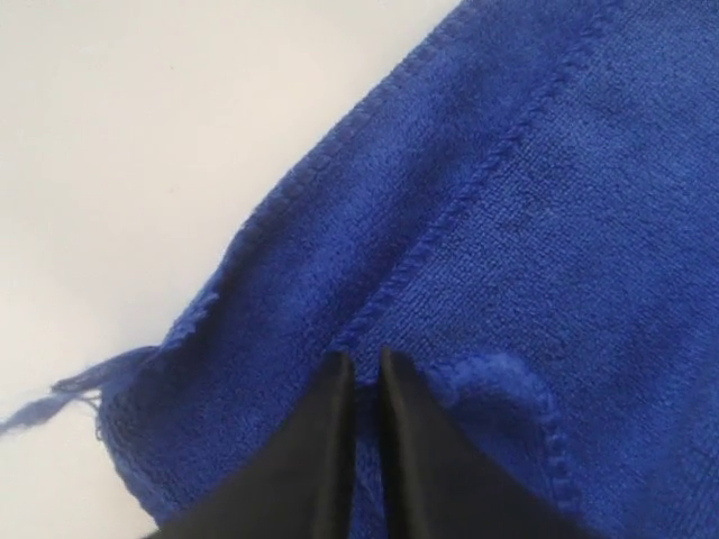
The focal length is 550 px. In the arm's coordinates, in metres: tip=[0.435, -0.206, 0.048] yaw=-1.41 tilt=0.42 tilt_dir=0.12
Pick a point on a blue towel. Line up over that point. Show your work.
Blue towel: at (506, 218)
Going straight down, the gripper lands at: (364, 385)
Error right in the picture: about 0.034 m
Error up in the picture: about 0.038 m
Picture right, in the arm's axes = (cos(yaw), sin(yaw)) = (cos(-1.41), sin(-1.41)) = (0.160, -0.987)
Picture up, in the arm's axes = (-sin(yaw), cos(yaw)) = (0.987, 0.160)
Move = error right * picture right + error up * picture up = 0.034 * (0.160, -0.987) + 0.038 * (0.987, 0.160) = (0.043, -0.027) m
New position = tip + move = (0.435, -0.206) + (0.043, -0.027) = (0.478, -0.233) m
Distance to move = sqrt(0.043^2 + (-0.027)^2) = 0.051 m
Lined up before moving (within 0.02 m)? 0.051 >= 0.02, so no
